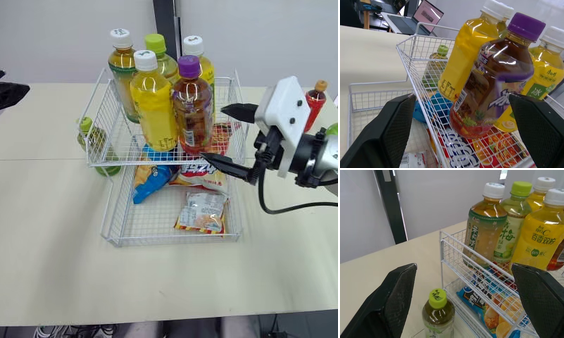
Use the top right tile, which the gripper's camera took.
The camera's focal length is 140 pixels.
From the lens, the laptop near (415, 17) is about 47.7 inches away.
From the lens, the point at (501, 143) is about 8.9 inches away.
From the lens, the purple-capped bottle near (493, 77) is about 5.1 inches away.
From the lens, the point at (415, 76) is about 9.2 inches away.
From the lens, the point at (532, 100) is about 3.1 inches away.
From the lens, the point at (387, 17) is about 43.0 inches away.
